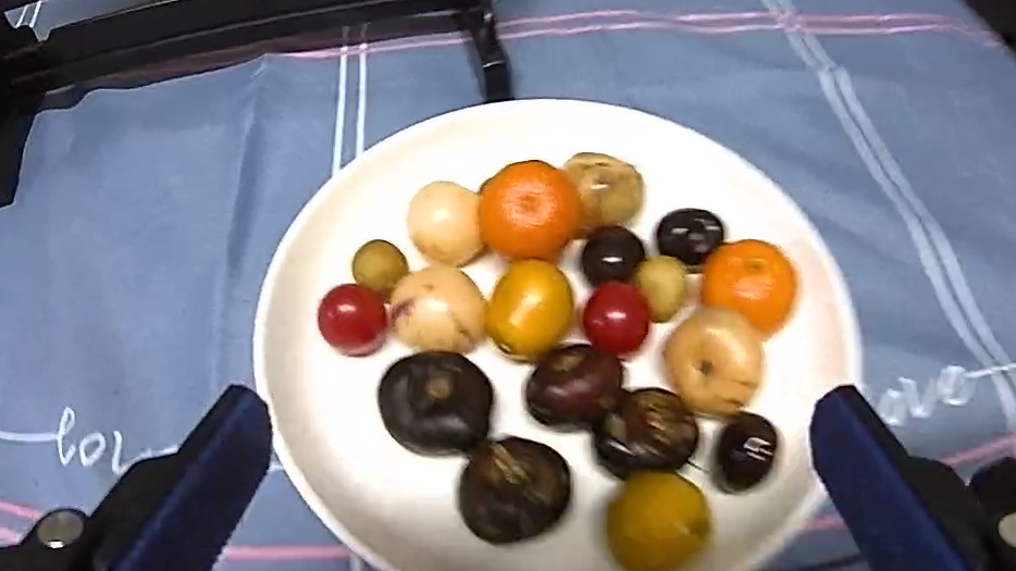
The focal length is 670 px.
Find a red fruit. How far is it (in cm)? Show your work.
Position in the image: (354, 315)
Opposite edges: (319, 302), (385, 335)
Size in the image = √((385 − 319)² + (335 − 302)²) = 74 px
Physical size ≈ 3.1 cm
Depth = focal length × physical size ÷ size in the image = 670 × 3.1 ÷ 74 = 28.1 cm
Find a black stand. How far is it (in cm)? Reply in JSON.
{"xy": [22, 70], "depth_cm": 35.5}
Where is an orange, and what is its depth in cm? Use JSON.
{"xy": [746, 276], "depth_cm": 27.5}
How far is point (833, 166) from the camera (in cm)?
36.5
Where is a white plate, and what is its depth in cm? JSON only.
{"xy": [384, 497], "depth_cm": 23.3}
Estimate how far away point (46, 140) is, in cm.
36.1
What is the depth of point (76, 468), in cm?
22.4
